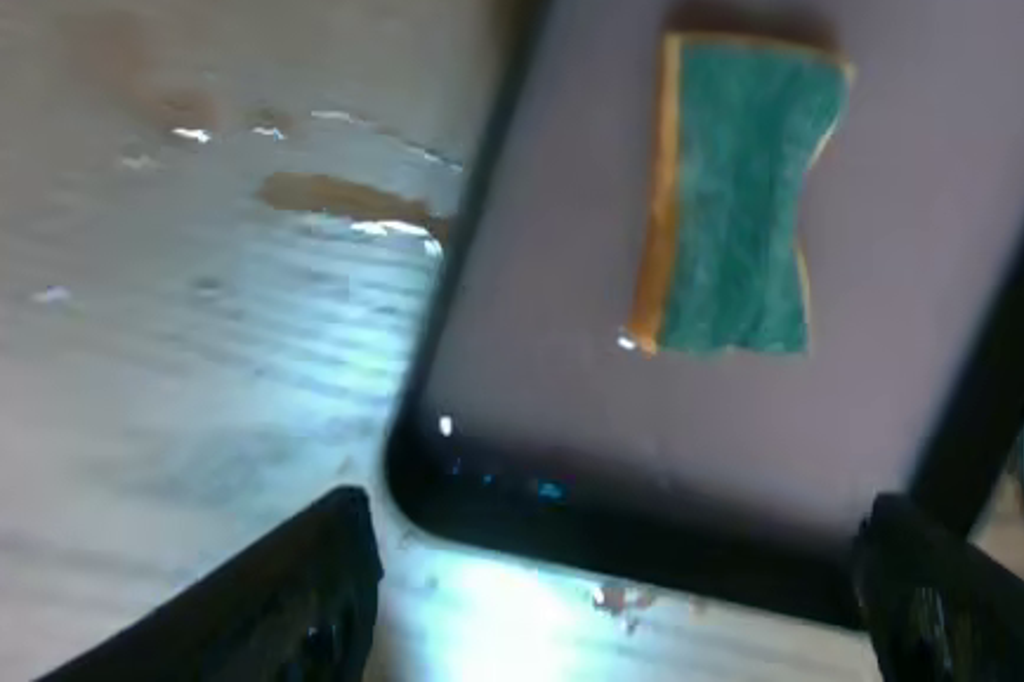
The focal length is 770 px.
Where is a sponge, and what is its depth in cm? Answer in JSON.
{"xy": [751, 90], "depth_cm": 21.0}
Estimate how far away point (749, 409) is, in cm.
26.4
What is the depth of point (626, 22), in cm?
22.5
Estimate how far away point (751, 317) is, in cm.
23.3
